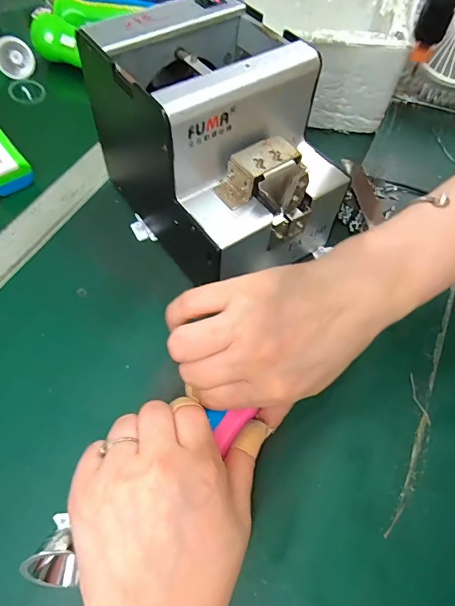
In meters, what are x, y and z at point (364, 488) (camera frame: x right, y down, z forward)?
(0.090, 0.122, 0.272)

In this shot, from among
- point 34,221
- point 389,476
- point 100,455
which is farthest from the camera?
point 34,221

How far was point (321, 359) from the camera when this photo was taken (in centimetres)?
22.3

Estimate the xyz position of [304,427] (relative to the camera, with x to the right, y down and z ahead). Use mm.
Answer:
(54, 88, 289)

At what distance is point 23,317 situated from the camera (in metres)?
0.319

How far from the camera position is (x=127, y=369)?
11.96 inches

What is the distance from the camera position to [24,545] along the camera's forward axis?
241 millimetres

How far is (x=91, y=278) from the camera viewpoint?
34.2 cm

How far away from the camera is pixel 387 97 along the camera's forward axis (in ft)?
1.390

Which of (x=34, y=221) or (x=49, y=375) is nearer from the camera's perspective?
(x=49, y=375)

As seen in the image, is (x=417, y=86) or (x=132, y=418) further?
(x=417, y=86)

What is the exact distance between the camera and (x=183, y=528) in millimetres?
180

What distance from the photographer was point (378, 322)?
23.3 cm

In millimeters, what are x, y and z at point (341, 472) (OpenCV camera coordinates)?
(76, 113, 275)

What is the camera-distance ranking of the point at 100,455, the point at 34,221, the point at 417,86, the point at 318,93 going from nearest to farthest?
the point at 100,455 < the point at 34,221 < the point at 318,93 < the point at 417,86

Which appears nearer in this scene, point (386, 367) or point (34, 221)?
point (386, 367)

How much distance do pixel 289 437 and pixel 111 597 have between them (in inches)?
5.85

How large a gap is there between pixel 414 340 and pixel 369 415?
0.262ft

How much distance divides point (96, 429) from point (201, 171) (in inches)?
7.86

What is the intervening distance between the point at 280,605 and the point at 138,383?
162mm

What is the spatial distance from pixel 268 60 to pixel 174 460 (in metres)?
0.248

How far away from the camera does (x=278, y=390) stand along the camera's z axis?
0.216 m

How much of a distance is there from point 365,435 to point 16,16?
928 millimetres
